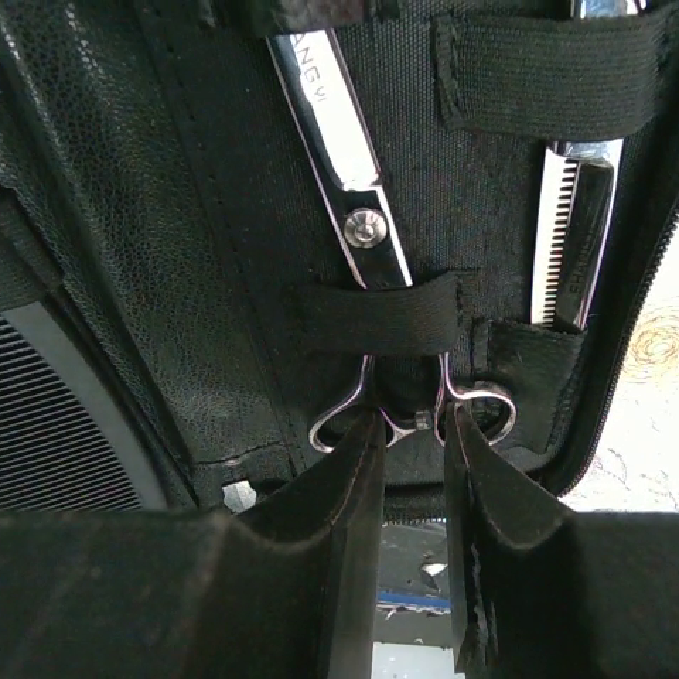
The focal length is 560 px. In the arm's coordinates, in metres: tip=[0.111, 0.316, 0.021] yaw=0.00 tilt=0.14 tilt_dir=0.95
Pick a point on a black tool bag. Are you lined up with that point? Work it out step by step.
Black tool bag: pixel (144, 198)
Where the gripper would land: (415, 417)
Offset right in the picture: about -0.047 m
Offset up in the picture: about 0.070 m
Picture right, in the arm's axes = (cos(yaw), sin(yaw)) = (cos(0.00), sin(0.00)) = (1.000, 0.000)
Picture up, in the arm's axes = (-sin(yaw), cos(yaw)) = (0.000, 1.000)
Move = offset right * picture right + offset up * picture up = -0.047 * (1.000, 0.000) + 0.070 * (0.000, 1.000) = (-0.047, 0.070) m
New position = tip + move = (0.111, 0.316) + (-0.047, 0.070) = (0.064, 0.386) m
Distance to move = sqrt((-0.047)^2 + 0.070^2) = 0.084 m
Lined up (within 0.02 m)? 0.084 >= 0.02, so no
